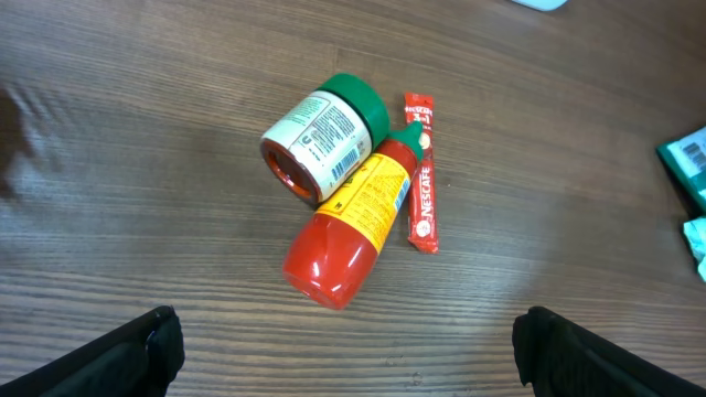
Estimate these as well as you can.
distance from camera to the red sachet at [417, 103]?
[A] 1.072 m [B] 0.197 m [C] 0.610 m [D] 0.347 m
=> [D]
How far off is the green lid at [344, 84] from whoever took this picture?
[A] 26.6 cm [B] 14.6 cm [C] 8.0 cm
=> [A]
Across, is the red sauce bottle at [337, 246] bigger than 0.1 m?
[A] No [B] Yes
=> [A]
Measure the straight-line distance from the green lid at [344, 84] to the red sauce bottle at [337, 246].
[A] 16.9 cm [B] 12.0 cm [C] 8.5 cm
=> [B]
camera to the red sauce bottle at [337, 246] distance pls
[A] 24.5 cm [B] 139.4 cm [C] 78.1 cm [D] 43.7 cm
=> [A]
